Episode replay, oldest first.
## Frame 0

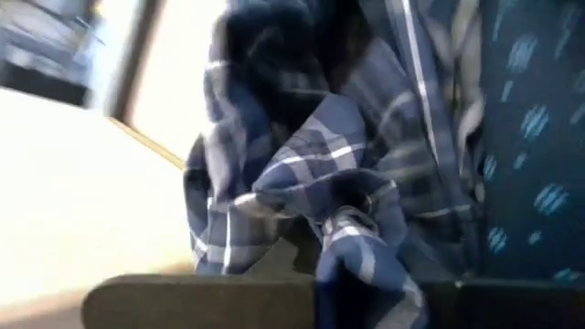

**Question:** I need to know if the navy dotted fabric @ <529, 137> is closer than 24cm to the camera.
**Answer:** Yes.

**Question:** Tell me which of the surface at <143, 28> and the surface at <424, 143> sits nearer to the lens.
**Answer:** surface at <424, 143>

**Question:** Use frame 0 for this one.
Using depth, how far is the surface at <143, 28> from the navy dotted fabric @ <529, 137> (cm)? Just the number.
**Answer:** 41.7

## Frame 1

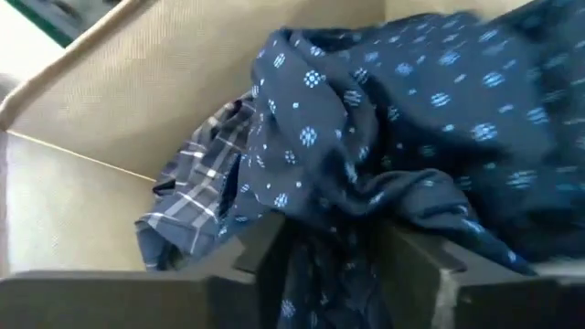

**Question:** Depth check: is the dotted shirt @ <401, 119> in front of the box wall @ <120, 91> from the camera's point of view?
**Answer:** Yes.

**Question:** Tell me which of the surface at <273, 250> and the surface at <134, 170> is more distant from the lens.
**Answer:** surface at <134, 170>

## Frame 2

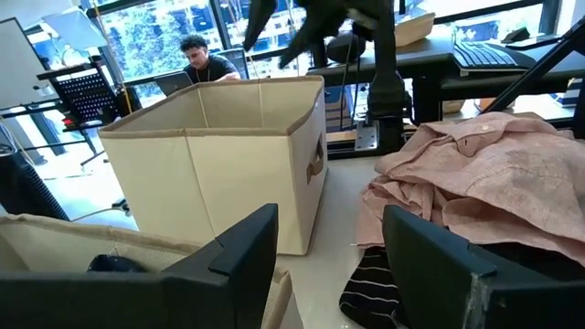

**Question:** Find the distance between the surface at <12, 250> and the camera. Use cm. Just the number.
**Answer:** 27.0

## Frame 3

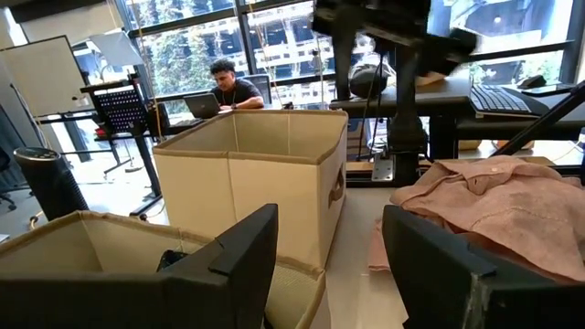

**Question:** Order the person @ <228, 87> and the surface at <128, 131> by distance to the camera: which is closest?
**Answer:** surface at <128, 131>

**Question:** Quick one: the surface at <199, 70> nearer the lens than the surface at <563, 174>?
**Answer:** No.

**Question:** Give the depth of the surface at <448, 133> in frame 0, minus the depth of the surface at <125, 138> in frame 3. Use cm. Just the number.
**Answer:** -230.0

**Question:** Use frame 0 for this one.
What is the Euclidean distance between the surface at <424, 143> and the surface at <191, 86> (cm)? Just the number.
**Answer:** 26.7

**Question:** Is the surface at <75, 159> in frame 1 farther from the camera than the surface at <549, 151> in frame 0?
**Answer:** Yes.

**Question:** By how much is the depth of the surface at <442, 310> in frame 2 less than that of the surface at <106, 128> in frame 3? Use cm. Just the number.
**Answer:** 235.3

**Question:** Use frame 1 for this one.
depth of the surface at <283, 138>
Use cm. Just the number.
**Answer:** 9.6

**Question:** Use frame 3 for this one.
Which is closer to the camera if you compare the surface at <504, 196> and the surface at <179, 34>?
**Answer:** surface at <504, 196>

